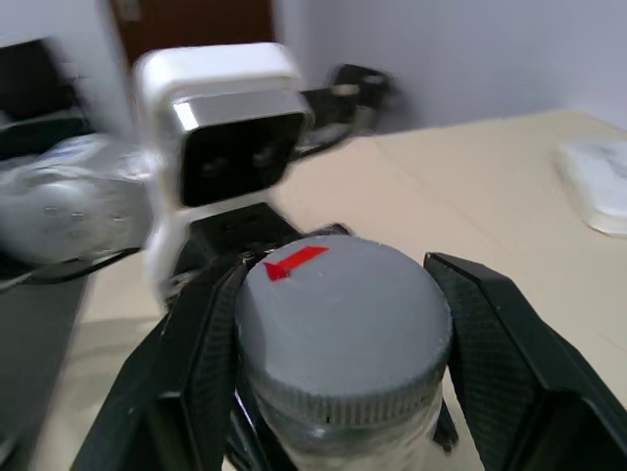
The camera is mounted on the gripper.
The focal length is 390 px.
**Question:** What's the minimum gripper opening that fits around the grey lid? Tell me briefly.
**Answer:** roughly 4.3 centimetres

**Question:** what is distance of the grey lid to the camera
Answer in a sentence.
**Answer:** The camera is 7.6 centimetres from the grey lid.

